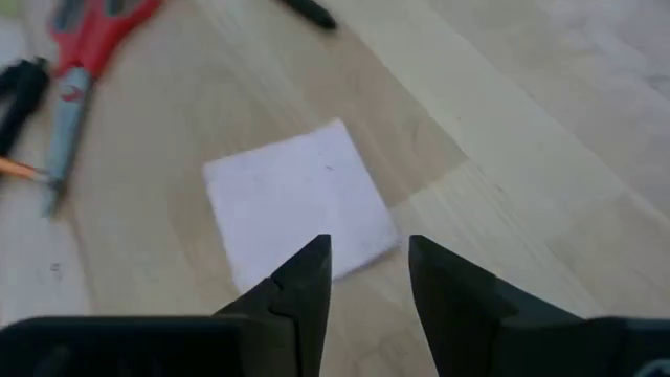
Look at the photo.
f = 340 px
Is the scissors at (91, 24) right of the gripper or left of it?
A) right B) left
B)
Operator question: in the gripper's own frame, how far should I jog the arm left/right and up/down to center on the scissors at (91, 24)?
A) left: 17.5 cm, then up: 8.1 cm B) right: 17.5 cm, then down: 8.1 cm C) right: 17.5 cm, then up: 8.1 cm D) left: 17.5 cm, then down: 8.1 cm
A)
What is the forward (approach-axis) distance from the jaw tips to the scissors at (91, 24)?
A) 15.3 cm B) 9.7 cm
A)
